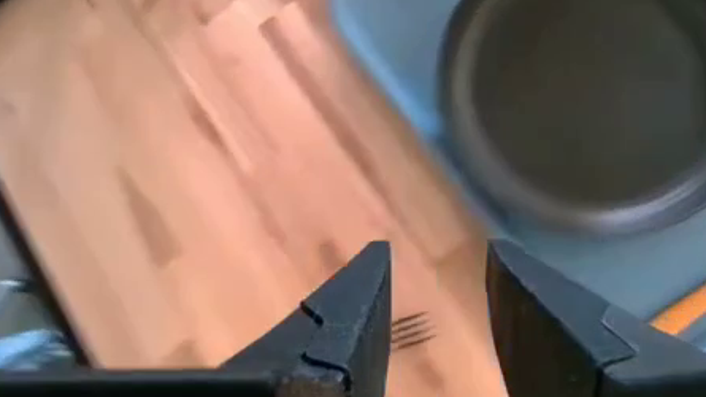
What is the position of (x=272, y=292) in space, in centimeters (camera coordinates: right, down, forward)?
(-7.2, 8.5, 47.7)

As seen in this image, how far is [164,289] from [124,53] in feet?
0.799

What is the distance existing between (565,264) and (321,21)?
1.014 ft

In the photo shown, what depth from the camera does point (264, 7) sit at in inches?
19.67

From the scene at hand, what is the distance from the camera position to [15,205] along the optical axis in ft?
1.832

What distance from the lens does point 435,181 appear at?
443 millimetres

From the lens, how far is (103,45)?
0.546 m

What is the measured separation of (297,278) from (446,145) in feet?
0.584

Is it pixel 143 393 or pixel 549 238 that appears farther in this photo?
pixel 549 238

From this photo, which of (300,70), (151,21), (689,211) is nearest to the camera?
(689,211)

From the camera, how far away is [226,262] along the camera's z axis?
1.611 feet

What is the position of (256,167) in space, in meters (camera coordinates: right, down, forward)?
(-0.089, -0.030, 0.490)

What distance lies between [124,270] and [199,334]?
99mm

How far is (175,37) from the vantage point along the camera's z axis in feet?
1.719

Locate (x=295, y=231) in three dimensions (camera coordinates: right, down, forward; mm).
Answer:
(-50, 29, 475)

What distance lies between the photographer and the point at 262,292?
47.9 centimetres

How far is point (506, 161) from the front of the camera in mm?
416

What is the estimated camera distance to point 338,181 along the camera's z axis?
46.7 centimetres

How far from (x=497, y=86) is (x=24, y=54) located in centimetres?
50.0

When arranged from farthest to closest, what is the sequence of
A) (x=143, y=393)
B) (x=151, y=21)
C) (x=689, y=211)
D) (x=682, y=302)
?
(x=151, y=21), (x=682, y=302), (x=689, y=211), (x=143, y=393)

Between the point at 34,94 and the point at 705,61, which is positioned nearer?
the point at 705,61

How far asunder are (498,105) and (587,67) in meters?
0.079

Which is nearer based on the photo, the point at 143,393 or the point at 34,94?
the point at 143,393
